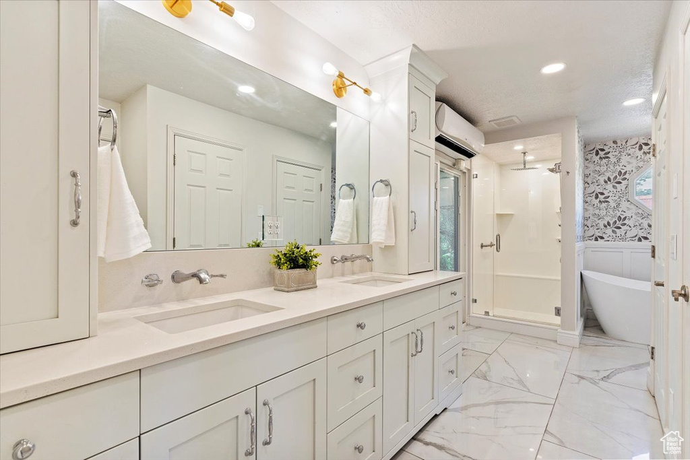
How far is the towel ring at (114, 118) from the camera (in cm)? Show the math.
Edge pixels: (111, 108), (111, 148)
Real span ≈ 13.6 cm
Apparent span = 148 - 108 = 40 px
Focal length ≈ 330 px
Depth = focal length * real span / apparent span = 330 * 13.6 / 40 = 112.2 cm
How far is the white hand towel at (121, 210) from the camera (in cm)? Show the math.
Edge pixels: (117, 146), (117, 261)
Real span ≈ 38.1 cm
Apparent span = 261 - 146 = 115 px
Depth = focal length * real span / apparent span = 330 * 38.1 / 115 = 109.3 cm
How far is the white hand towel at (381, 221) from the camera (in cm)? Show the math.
Edge pixels: (383, 196), (382, 247)
Real span ≈ 36.0 cm
Apparent span = sqrt((383 - 382)^2 + (247 - 196)^2) = 51 px
Depth = focal length * real span / apparent span = 330 * 36.0 / 51 = 232.9 cm
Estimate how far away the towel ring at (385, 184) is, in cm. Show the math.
Edge pixels: (371, 188), (392, 188)
Real span ≈ 15.0 cm
Apparent span = 392 - 371 = 21 px
Depth = focal length * real span / apparent span = 330 * 15.0 / 21 = 235.7 cm
